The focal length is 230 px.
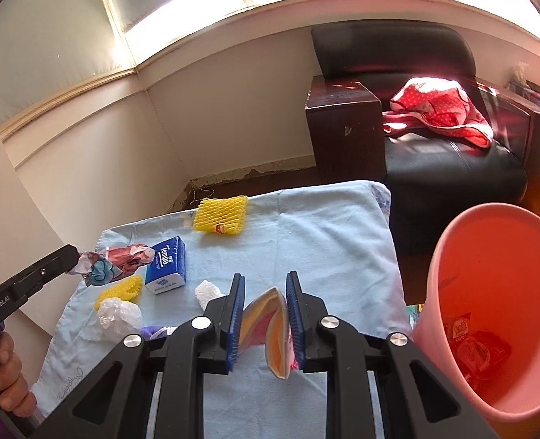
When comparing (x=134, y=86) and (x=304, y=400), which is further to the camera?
(x=134, y=86)

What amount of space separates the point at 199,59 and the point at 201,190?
2.907 feet

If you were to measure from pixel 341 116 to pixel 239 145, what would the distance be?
0.966m

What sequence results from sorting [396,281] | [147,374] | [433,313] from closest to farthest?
[147,374] → [433,313] → [396,281]

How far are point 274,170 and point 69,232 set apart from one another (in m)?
1.190

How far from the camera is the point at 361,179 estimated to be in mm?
552

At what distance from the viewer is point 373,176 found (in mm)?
540

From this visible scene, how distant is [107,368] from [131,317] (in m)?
0.207

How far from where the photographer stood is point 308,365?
66 mm

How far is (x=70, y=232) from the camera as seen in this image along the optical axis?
67.7 cm

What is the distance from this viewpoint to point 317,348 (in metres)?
0.070

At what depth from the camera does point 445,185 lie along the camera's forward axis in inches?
18.74

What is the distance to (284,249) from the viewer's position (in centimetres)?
27.2

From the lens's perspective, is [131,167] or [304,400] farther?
[131,167]

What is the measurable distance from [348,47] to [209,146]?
39.04 inches

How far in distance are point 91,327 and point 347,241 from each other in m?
0.389

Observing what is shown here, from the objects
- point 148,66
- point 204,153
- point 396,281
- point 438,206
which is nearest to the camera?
point 396,281

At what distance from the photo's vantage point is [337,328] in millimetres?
74

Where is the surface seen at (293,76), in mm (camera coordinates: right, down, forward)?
(125, -726, 1006)

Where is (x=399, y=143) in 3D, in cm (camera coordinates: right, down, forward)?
(39.9, -23.4, 59.7)

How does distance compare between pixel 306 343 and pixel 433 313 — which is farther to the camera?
pixel 433 313

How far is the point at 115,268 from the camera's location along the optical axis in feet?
0.578

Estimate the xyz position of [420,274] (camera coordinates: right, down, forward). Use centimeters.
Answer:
(48.7, 17.7, 61.1)
